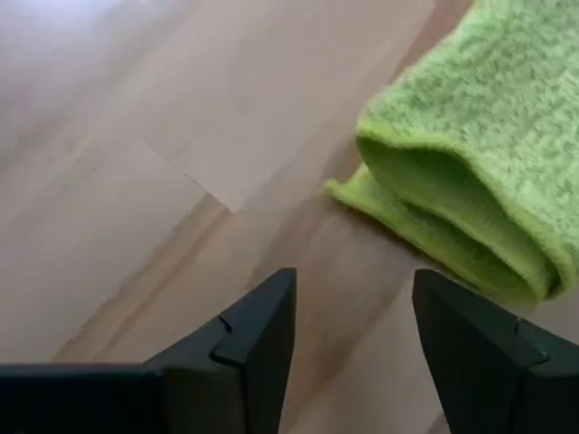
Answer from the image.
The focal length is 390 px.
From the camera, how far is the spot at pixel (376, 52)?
around 14.5 cm
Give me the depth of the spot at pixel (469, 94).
around 11.1 cm
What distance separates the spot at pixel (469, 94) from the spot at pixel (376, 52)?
around 4.7 cm
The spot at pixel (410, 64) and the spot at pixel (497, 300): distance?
around 9.1 cm
